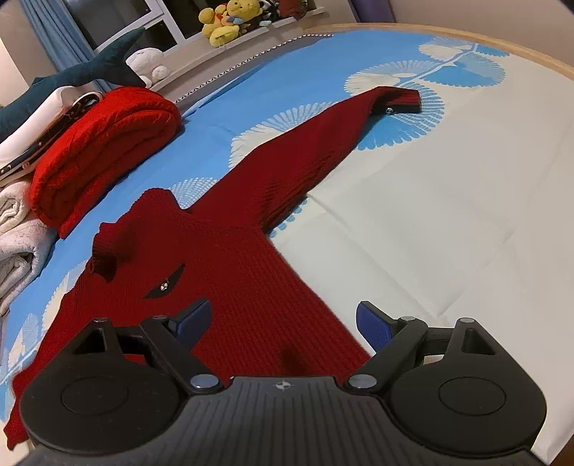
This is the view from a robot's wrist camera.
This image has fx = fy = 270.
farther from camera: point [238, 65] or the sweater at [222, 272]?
point [238, 65]
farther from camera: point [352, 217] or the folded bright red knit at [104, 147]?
folded bright red knit at [104, 147]
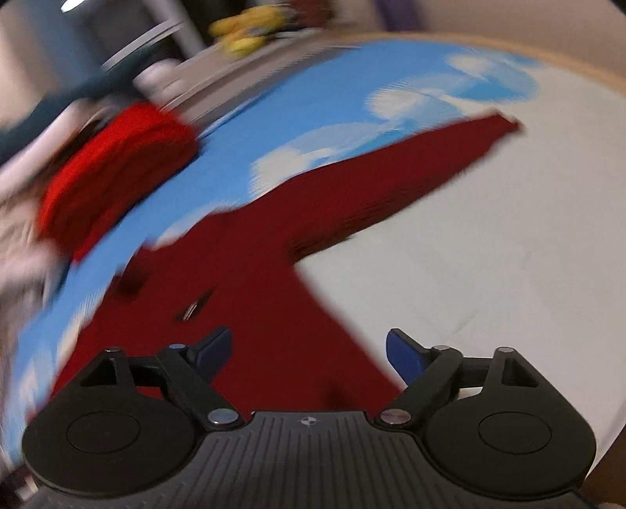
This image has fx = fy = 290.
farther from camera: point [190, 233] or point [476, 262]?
point [190, 233]
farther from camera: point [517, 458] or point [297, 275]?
point [297, 275]
